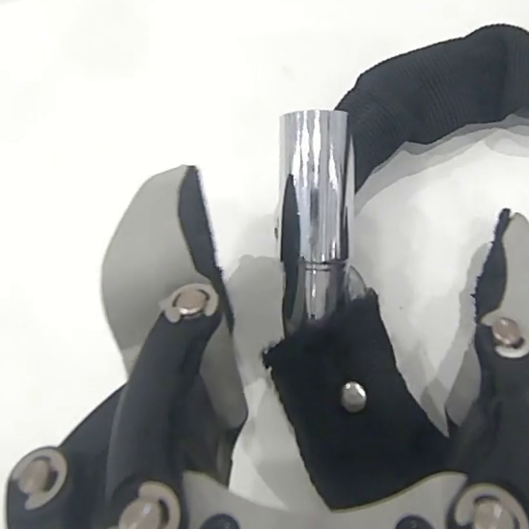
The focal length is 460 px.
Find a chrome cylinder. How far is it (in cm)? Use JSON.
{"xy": [318, 153], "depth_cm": 10.4}
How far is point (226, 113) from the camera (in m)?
0.163
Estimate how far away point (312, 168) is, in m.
0.103
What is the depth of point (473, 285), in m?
0.127
